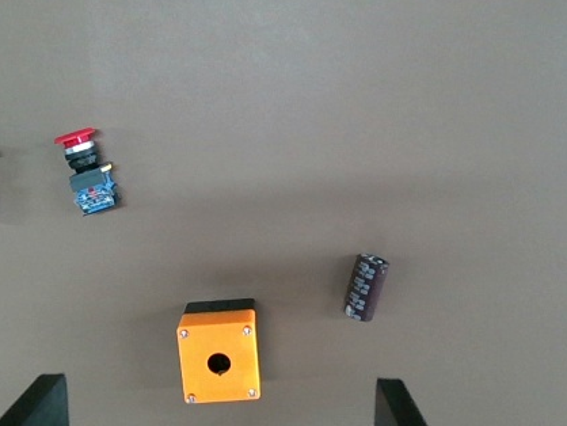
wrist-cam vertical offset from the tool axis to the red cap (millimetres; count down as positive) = -81
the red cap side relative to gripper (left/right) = left
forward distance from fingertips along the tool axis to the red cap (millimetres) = 339
